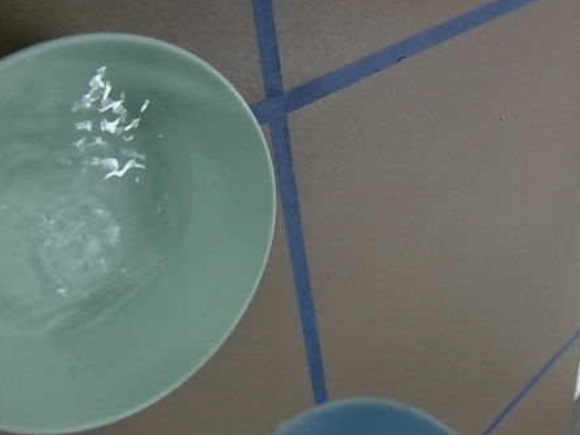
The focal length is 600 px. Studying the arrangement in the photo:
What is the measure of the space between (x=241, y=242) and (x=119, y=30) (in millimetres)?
85

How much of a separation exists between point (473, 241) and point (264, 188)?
0.228 metres

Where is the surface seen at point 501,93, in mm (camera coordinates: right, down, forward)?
(135, -79, 380)

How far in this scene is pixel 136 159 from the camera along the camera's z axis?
0.723ft

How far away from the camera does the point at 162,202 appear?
9.04 inches

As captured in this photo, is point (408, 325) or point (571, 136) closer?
point (408, 325)

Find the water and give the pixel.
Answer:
(108,128)

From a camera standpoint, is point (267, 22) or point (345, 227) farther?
point (345, 227)

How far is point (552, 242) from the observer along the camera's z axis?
0.475 meters

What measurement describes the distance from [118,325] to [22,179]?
0.203 feet

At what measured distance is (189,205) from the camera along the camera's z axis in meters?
0.229

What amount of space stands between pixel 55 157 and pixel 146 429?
12.2 cm

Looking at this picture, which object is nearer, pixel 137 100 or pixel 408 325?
pixel 137 100

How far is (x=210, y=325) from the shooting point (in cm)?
21.5

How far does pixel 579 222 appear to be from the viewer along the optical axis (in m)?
0.503

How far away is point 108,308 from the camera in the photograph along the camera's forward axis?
0.222 metres

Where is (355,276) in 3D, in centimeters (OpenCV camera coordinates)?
(3.5, 3.2, 32.2)

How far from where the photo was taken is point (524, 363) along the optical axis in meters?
0.491
